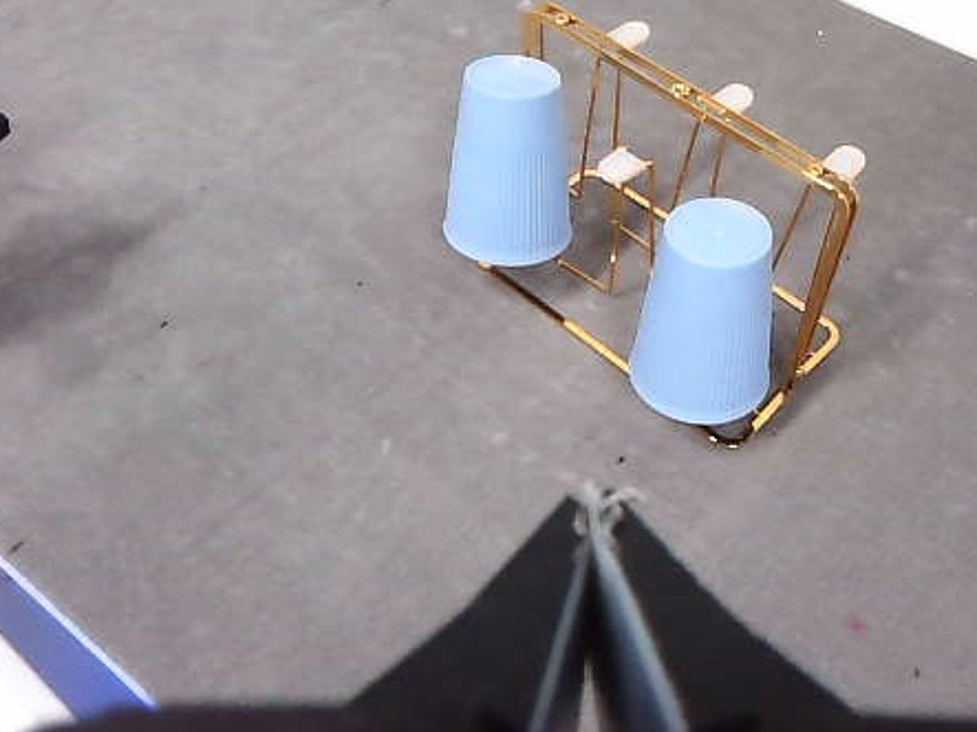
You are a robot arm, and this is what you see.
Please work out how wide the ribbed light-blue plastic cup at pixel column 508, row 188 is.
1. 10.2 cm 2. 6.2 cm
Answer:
2. 6.2 cm
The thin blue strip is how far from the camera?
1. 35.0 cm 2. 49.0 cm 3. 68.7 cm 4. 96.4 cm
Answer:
2. 49.0 cm
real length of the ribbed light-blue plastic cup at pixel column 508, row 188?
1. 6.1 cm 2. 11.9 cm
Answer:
2. 11.9 cm
